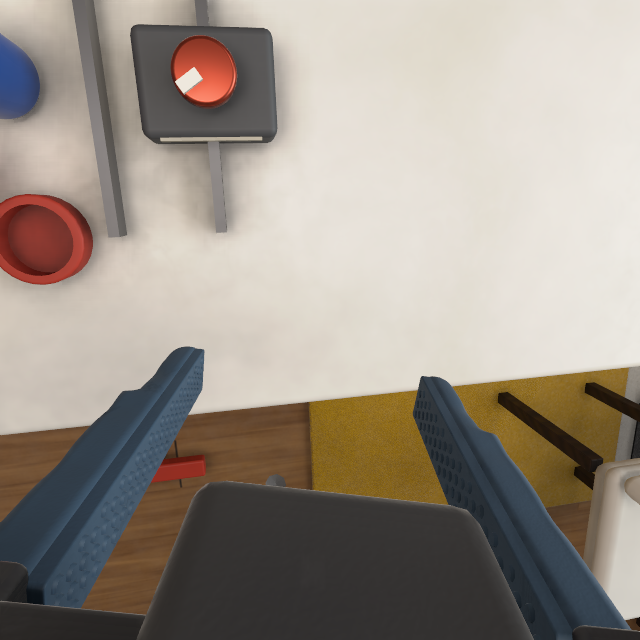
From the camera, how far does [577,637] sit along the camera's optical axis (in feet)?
0.231

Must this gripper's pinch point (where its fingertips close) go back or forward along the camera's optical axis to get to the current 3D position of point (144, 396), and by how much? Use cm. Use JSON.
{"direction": "back", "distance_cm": 4.4}

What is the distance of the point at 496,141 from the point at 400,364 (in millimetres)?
276

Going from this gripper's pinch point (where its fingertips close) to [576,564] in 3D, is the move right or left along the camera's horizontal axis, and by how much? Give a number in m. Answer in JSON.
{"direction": "right", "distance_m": 0.053}

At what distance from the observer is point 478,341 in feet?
1.807

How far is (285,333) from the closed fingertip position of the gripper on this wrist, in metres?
0.340

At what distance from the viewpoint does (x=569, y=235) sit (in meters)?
0.537

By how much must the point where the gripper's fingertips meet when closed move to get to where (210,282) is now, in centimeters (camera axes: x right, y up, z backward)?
(-11.5, 6.4, -30.9)

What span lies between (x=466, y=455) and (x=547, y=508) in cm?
182.8

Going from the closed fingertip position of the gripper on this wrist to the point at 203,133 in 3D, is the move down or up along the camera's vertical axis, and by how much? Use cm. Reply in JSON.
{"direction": "up", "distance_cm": 19.0}

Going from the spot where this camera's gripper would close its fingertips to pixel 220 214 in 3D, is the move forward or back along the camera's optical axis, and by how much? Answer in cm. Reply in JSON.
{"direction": "forward", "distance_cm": 26.5}

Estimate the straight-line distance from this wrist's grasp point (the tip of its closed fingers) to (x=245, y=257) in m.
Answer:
0.331

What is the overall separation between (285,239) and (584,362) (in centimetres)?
42.8

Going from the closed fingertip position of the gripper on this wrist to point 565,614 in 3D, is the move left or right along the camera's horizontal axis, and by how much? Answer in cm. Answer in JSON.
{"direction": "right", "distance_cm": 4.5}

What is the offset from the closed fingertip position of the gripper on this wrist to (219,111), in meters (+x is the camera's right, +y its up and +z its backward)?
(-0.086, 0.208, -0.224)

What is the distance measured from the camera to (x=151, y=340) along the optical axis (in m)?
0.480

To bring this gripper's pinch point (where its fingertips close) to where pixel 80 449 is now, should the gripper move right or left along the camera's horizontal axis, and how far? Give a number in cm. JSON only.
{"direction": "left", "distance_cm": 5.0}

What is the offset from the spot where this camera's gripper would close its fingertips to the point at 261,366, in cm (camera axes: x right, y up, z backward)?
(-6.4, -3.0, -34.2)

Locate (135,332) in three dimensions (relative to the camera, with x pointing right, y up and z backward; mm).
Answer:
(-198, -13, -475)

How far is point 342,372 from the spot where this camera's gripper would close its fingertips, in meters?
0.365
